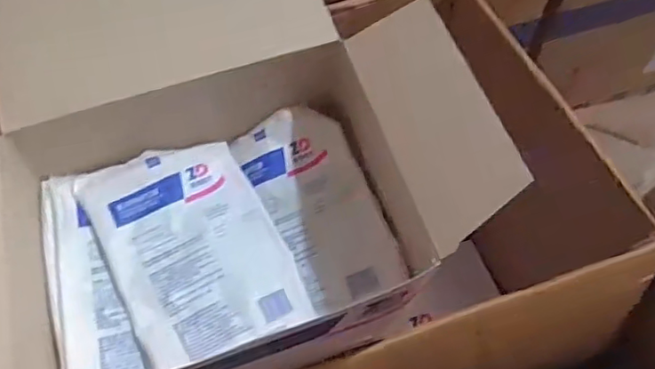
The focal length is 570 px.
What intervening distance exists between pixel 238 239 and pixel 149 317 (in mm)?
89

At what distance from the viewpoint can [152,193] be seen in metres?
0.455

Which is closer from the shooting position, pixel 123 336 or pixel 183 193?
pixel 123 336

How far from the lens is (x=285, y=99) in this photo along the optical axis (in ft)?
1.731

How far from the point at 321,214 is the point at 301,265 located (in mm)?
46

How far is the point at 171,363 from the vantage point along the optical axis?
1.296 feet

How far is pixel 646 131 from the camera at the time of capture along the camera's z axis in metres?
1.273

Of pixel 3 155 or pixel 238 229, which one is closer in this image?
pixel 3 155

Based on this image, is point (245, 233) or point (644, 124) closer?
point (245, 233)

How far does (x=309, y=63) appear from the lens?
1.672 feet

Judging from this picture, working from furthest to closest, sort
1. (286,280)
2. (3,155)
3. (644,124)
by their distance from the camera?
(644,124)
(286,280)
(3,155)

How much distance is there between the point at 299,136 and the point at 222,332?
17.7cm

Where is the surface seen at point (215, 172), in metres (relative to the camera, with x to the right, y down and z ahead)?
(-0.094, -0.010, 0.476)

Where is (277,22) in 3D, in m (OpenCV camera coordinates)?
(-0.046, -0.149, 0.520)

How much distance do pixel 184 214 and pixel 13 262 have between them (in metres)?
0.130

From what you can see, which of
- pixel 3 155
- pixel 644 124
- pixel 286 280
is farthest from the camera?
pixel 644 124

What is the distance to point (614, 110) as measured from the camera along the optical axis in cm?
132.8

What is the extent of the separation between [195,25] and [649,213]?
1.564 ft

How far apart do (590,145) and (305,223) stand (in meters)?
0.346

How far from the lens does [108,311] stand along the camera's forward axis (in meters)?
0.416

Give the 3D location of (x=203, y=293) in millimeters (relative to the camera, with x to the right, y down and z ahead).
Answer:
(-93, 82, 427)

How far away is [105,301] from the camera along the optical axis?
0.419 m

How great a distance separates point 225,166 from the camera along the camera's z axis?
1.582 ft
